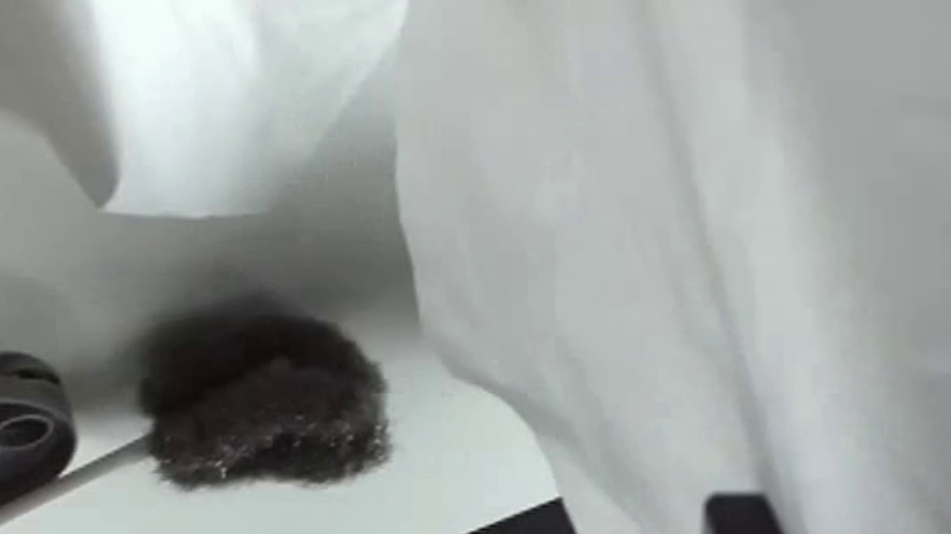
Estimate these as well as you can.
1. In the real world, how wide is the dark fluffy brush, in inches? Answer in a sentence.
The real width of the dark fluffy brush is roughly 3.7 inches.
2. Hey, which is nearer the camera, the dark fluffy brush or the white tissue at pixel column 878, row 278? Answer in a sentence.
Depth-wise, of the dark fluffy brush and the white tissue at pixel column 878, row 278, the nearer is the white tissue.
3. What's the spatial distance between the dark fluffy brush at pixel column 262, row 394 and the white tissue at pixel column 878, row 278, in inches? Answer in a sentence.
The distance separating the dark fluffy brush at pixel column 262, row 394 and the white tissue at pixel column 878, row 278 is roughly 14.9 inches.
